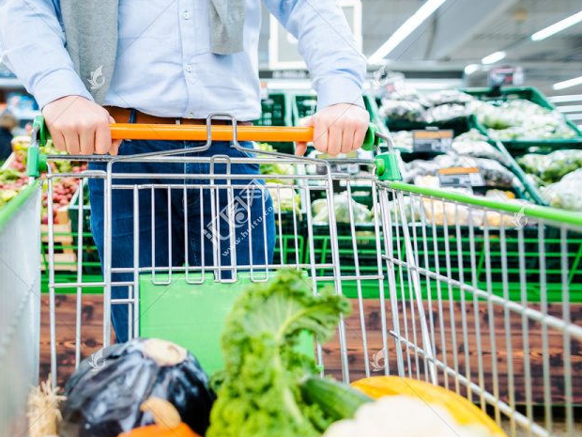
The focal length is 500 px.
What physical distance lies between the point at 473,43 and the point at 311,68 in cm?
1486

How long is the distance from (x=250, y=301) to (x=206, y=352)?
477 millimetres

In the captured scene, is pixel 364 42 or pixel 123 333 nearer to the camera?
pixel 123 333

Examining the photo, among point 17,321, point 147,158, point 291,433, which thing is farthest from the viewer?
point 147,158

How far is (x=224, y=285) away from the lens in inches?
49.3

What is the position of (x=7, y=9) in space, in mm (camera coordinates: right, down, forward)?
(-683, -502, 1130)

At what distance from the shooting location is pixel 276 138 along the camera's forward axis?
110 centimetres

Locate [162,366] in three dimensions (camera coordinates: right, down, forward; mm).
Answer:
(-203, 233, 771)

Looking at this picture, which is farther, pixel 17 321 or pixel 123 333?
pixel 123 333

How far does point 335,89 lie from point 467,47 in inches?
595

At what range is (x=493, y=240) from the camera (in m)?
2.42

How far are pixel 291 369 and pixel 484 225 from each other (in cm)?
41

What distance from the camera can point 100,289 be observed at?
2.42 metres

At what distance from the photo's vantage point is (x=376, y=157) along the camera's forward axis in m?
1.26

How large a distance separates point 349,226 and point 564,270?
1.85 meters

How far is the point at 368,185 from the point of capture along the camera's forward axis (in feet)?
10.4

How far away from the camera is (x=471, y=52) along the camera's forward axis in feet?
50.9

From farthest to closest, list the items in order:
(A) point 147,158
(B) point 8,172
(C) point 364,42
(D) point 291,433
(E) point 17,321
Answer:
1. (C) point 364,42
2. (B) point 8,172
3. (A) point 147,158
4. (E) point 17,321
5. (D) point 291,433

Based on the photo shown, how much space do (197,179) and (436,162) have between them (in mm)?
2332

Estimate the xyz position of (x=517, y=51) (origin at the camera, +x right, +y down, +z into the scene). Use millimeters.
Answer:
(6654, -4954, 15508)

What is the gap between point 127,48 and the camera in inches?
51.7

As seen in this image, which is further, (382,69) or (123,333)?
(382,69)

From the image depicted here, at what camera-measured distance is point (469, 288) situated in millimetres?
991
